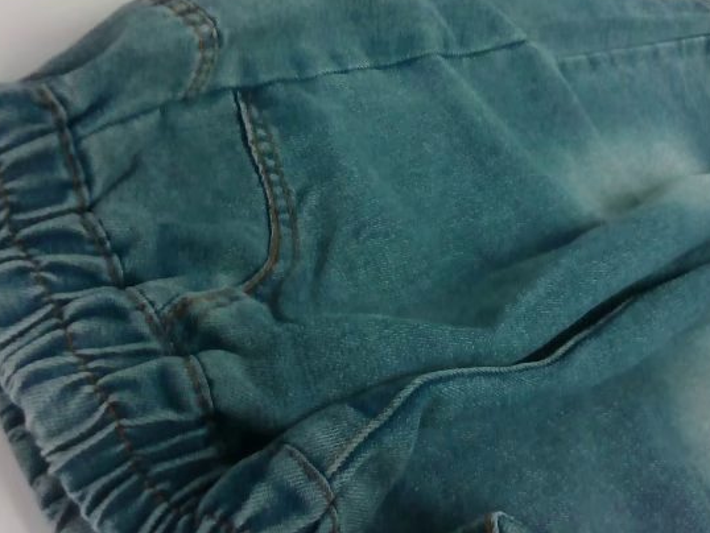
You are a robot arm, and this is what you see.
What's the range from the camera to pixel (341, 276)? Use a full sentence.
Looking through the camera, pixel (341, 276) is about 0.271 m away.
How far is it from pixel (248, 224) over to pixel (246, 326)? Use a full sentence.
The real-world distance between pixel (248, 224) and pixel (246, 326) is approximately 0.037 m.
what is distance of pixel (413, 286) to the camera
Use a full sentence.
Along the camera's viewing axis, pixel (413, 286) is 0.291 m out.
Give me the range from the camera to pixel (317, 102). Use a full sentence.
Seen from the camera, pixel (317, 102) lies at a depth of 0.292 m.
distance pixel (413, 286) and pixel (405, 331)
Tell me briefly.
Straight-line distance, pixel (413, 286) to pixel (405, 331): 0.031 m.
